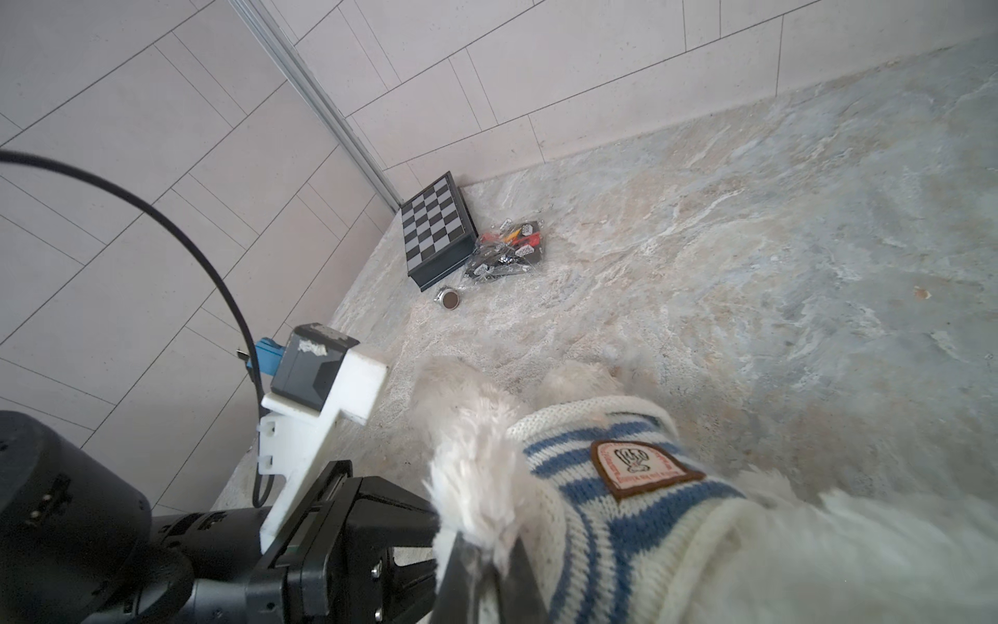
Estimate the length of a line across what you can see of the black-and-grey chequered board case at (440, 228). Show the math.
True size ≈ 12.7 cm
Opposite edges: (405, 253), (467, 210)
Size in pixels = √((467 − 405)² + (253 − 210)²) = 75 px
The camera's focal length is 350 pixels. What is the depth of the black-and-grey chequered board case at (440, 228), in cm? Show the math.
Distance = focal length × true size / size in pixels = 350 × 12.7 / 75 = 59.3 cm
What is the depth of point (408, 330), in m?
0.546
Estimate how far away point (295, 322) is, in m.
0.716
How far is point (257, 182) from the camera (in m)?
0.657
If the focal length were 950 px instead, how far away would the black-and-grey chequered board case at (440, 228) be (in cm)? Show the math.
Distance = focal length × true size / size in pixels = 950 × 12.7 / 75 = 160.9 cm
